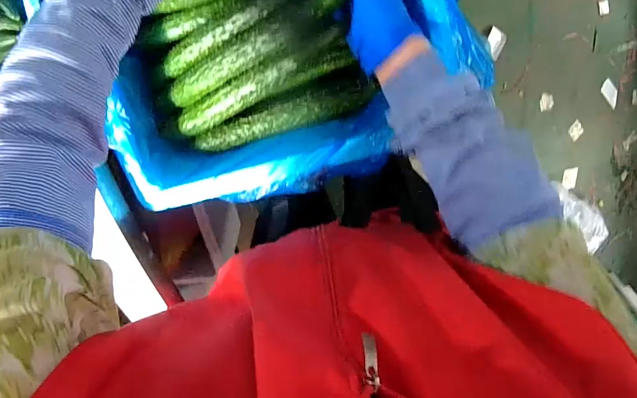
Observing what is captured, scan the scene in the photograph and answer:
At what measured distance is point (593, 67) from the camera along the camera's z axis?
1223mm

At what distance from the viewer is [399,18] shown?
0.313 meters

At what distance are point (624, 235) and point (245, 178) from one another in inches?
79.36

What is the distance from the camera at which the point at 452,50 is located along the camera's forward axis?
366mm

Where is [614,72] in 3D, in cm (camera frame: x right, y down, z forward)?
(120.2, -43.9, 122.8)

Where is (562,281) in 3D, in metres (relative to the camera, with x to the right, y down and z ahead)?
(0.154, 0.058, 0.217)

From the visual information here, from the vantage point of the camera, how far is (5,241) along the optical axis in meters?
0.161

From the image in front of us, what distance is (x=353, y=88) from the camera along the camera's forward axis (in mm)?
430

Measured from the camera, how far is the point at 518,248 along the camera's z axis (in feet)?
0.837

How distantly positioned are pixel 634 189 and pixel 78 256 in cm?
211.0

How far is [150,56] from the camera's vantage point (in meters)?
0.435

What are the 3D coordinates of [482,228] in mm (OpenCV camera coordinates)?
(124, 26, 287)

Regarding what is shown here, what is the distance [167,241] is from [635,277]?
235.8cm

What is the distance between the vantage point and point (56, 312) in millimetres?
157

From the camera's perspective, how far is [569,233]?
9.63 inches
